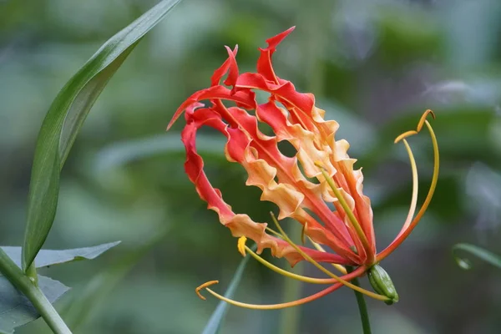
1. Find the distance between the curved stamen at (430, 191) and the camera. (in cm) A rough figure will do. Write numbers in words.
twenty-nine centimetres
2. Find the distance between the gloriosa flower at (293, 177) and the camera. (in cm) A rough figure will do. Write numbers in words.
twenty-nine centimetres
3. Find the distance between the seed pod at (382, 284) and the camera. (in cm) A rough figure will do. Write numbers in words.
twenty-eight centimetres
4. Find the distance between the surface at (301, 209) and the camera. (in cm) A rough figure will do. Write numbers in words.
twenty-nine centimetres
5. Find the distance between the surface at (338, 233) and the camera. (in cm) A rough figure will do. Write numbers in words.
thirty centimetres
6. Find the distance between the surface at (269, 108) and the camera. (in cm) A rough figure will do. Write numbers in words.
thirty centimetres
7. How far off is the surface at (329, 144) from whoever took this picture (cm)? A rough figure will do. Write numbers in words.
thirty centimetres
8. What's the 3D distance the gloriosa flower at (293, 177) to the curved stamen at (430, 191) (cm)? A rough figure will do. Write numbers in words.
four centimetres
